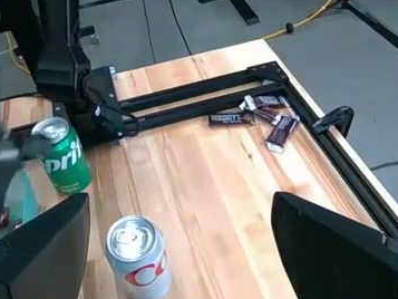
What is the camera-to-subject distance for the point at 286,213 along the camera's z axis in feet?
0.330

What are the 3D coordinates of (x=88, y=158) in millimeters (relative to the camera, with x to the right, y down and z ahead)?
(-194, 15, 615)

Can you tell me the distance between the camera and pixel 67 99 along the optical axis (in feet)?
1.745

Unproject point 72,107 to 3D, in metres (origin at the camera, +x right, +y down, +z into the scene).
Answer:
(-0.210, -0.069, 0.574)

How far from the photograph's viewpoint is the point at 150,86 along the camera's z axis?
0.732 meters

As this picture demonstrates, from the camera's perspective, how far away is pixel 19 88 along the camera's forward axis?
2.046 m

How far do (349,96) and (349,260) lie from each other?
2025mm

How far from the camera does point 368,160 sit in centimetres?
167.6

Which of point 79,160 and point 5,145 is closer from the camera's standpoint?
point 5,145

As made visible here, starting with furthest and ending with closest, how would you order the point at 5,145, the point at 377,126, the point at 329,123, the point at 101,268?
1. the point at 377,126
2. the point at 329,123
3. the point at 101,268
4. the point at 5,145

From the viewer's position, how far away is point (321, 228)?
0.085 m

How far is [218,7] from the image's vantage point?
2.581 m

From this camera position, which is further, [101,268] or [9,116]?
[9,116]

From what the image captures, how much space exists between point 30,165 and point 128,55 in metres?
1.772

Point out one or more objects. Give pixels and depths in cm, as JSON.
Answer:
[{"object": "green can", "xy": [59, 155], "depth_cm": 48.8}]

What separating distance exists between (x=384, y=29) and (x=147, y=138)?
2.145 metres

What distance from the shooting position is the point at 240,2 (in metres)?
2.559

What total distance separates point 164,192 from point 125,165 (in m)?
0.088
